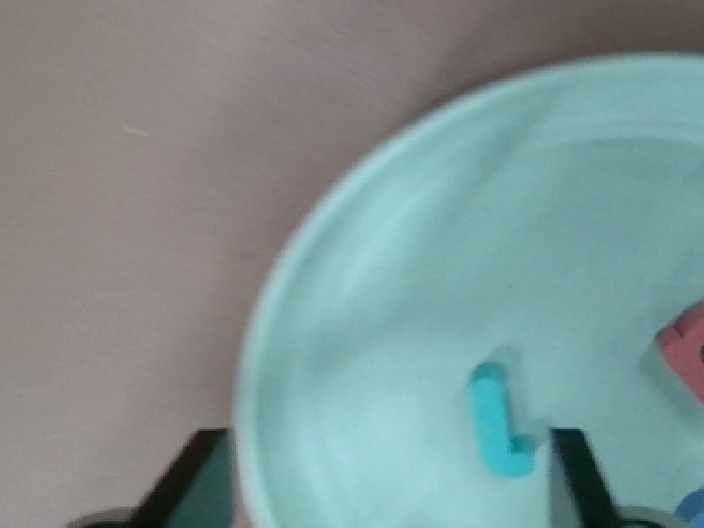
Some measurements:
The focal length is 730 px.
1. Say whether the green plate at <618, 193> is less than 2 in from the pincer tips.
no
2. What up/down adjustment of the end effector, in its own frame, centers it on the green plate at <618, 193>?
up 2.3 in
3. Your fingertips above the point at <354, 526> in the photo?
yes
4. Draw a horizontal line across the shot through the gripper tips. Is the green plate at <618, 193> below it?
no
